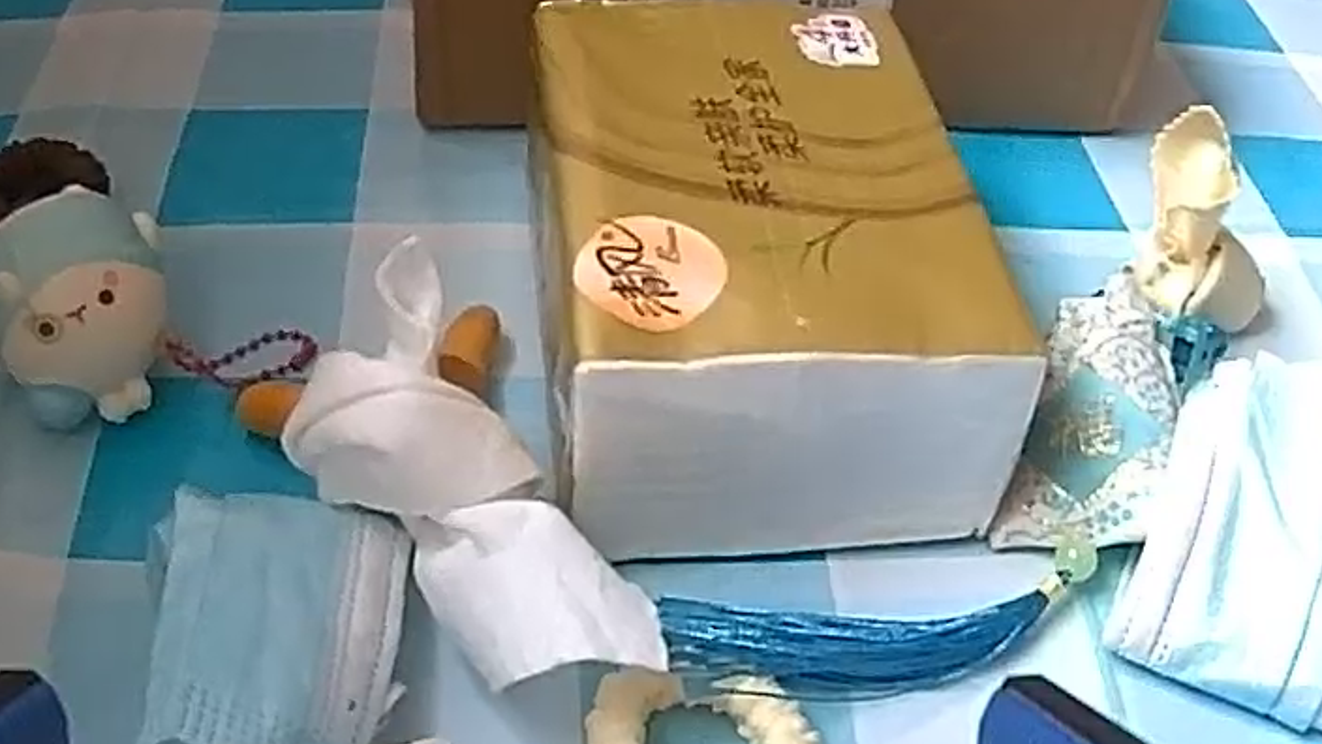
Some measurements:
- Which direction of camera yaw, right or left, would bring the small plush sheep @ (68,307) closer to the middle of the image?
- left
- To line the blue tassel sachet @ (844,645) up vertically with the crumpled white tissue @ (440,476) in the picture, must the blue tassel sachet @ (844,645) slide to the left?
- yes
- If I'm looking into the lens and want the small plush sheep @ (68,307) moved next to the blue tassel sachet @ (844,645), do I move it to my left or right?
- left
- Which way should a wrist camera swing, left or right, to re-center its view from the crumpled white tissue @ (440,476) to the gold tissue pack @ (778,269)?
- right
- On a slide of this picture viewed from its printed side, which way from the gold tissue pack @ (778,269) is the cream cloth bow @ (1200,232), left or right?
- right
